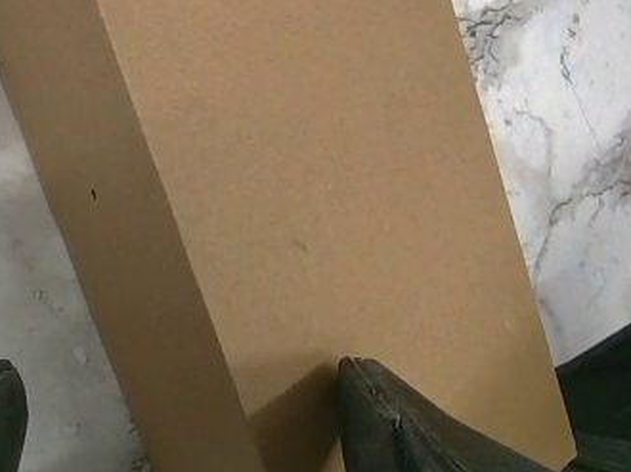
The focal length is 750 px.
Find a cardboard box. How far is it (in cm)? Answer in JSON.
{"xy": [211, 0], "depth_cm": 13.5}
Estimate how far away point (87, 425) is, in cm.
17.4
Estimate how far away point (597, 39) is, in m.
0.307
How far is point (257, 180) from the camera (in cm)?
13.9
